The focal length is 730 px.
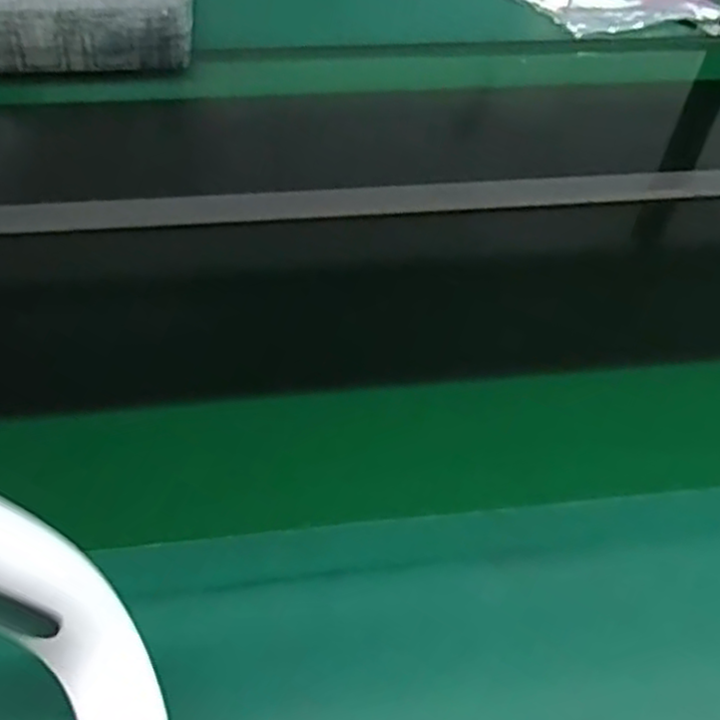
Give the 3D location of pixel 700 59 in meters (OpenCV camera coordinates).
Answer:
(0.586, -0.523, 1.350)

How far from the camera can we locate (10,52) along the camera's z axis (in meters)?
0.973

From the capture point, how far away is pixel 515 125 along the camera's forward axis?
154.0 cm

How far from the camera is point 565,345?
4.687 ft

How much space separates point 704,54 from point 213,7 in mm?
854

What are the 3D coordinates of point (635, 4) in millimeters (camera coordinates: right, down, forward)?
(471, -618, 1335)

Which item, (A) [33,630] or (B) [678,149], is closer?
(A) [33,630]

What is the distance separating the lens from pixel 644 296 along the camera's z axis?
1544mm

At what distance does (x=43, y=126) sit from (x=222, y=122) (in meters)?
0.296

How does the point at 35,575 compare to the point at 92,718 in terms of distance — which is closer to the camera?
the point at 35,575

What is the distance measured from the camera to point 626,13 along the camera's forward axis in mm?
1290

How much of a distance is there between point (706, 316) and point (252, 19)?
42.88 inches

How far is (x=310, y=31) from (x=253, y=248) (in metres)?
0.598

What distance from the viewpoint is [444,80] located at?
1.445 m

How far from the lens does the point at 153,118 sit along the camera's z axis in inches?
44.98

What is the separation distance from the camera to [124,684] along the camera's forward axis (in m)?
0.310

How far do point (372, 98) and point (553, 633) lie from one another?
1.175m

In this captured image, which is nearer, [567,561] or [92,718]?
[92,718]

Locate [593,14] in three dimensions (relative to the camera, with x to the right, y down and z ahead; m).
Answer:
(0.388, -0.585, 1.292)

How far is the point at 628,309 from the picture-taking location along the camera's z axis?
5.028 feet

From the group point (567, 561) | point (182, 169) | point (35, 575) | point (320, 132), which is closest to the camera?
point (35, 575)

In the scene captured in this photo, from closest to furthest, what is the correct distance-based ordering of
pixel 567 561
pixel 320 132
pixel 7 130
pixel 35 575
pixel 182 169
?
pixel 35 575, pixel 567 561, pixel 7 130, pixel 182 169, pixel 320 132

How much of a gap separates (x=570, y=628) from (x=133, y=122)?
98.8 centimetres
